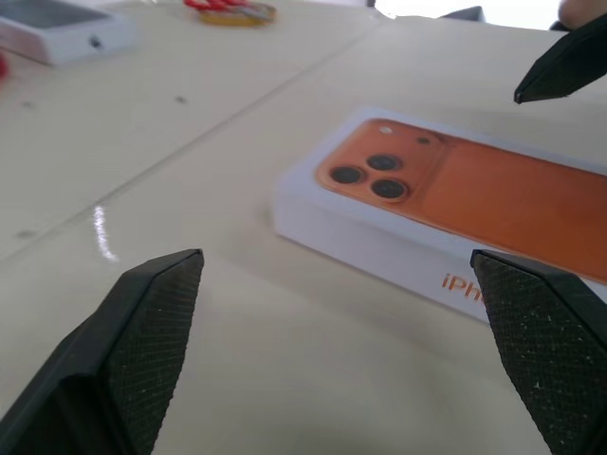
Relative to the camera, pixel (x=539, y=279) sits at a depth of seven centimetres.
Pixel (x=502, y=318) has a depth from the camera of nine centimetres.
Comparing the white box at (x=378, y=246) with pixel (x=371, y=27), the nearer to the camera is the white box at (x=378, y=246).
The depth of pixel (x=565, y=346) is seven centimetres.
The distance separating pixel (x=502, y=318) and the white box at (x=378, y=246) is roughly seven centimetres.
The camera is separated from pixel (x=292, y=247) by eighteen centimetres.
